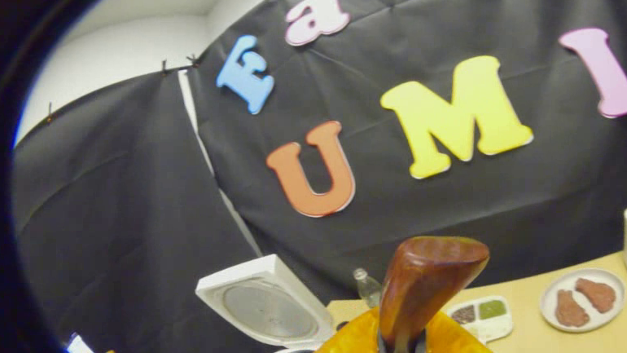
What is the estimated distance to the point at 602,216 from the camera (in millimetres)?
372

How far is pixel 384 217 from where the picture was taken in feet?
2.507

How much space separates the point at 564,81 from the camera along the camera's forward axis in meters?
0.402

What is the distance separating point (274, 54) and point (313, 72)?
0.204 metres

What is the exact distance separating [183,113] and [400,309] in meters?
1.120

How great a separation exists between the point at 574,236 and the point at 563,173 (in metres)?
0.223

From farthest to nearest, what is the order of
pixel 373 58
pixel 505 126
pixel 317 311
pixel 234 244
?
pixel 234 244, pixel 373 58, pixel 505 126, pixel 317 311

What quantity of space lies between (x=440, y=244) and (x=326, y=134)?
2.529 feet

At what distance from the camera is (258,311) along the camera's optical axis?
0.458m

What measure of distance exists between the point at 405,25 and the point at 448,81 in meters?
0.253

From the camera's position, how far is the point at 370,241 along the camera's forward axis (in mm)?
801

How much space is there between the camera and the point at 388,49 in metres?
0.684

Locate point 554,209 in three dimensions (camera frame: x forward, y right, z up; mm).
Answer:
(468, 622, -84)

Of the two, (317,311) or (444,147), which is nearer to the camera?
(317,311)

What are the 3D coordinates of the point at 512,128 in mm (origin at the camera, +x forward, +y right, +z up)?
(526, 499, 161)

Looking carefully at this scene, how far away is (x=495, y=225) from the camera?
57.3cm

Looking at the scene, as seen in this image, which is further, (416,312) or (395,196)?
(395,196)

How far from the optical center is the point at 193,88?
0.997 meters

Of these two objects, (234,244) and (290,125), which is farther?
(234,244)

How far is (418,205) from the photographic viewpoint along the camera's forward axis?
0.703 m

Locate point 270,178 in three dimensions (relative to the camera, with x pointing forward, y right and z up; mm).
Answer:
(957, -159, -4)

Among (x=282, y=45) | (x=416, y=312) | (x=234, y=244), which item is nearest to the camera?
(x=416, y=312)

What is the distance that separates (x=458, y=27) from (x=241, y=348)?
1.764 meters
